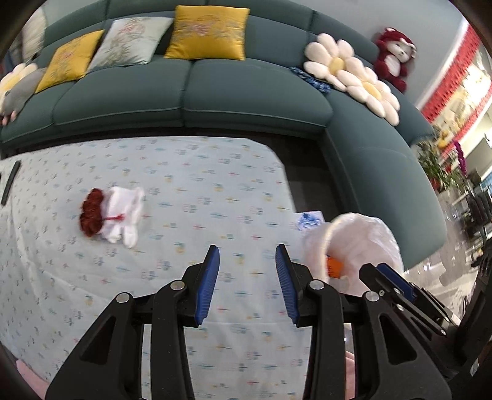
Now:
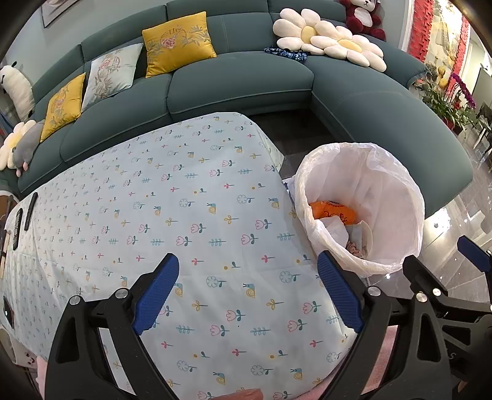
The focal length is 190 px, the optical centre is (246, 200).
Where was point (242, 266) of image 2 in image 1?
[263, 317]
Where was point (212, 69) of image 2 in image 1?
[236, 74]
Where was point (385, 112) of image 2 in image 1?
[389, 175]
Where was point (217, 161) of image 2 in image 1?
[246, 205]
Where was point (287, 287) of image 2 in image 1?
[296, 335]
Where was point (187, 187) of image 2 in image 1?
[214, 229]
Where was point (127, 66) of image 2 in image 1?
[150, 39]
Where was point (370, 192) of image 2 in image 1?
[362, 254]
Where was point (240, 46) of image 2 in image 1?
[268, 55]
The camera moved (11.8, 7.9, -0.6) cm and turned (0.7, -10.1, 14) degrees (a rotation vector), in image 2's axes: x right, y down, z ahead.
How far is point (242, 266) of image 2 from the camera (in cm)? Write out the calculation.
Same point in image 1: (263, 317)
Lens distortion: too large to triangulate
Depth by eye ≈ 24.3 cm
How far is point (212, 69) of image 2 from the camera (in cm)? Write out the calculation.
Same point in image 1: (236, 74)
Lens distortion: too large to triangulate
Depth by eye ≈ 74.3 cm
